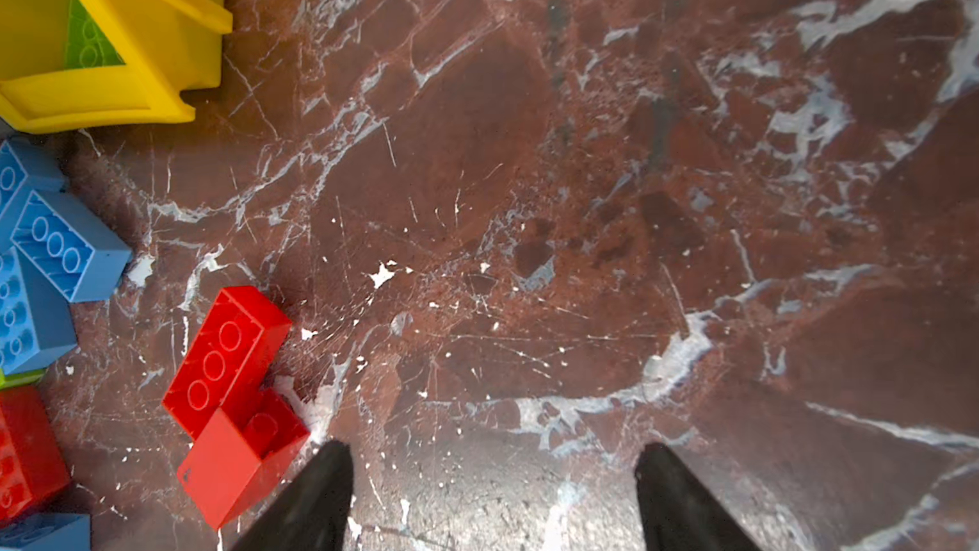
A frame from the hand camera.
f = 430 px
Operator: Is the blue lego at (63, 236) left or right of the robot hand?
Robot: Left.
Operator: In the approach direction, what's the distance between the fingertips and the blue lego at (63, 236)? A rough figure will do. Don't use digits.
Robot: One hundred forty-seven millimetres.
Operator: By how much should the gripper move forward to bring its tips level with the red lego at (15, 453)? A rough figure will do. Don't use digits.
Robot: Ninety-eight millimetres.
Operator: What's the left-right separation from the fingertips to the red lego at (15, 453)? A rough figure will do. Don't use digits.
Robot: Two hundred seventy-two millimetres to the left.
